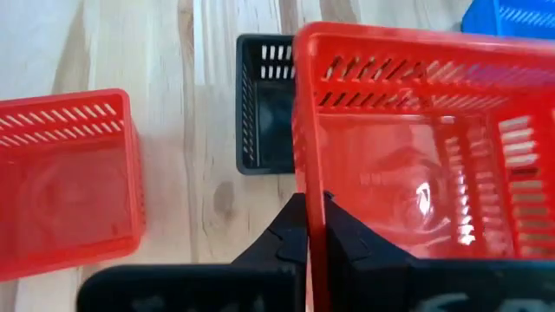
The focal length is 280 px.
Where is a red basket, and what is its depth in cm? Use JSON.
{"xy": [72, 211], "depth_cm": 22.4}
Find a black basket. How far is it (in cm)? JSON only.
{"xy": [264, 81], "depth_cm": 26.4}
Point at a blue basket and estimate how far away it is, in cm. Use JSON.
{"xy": [499, 17], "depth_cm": 26.3}
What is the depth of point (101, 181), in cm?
23.1
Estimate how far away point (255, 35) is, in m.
0.219
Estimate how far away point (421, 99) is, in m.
0.159
